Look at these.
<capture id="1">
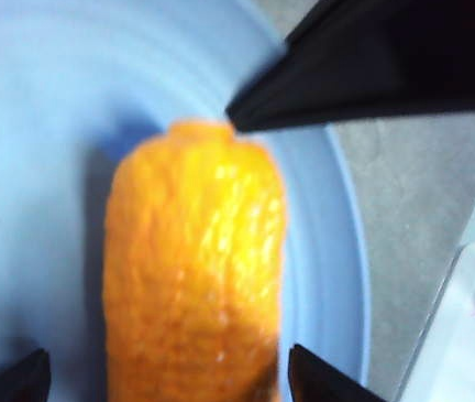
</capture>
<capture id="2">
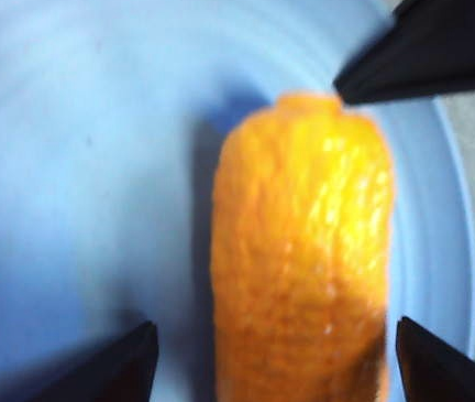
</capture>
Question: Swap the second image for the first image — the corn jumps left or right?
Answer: Left

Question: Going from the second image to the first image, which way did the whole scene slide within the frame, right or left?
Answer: Left

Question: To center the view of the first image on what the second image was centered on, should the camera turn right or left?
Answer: Left

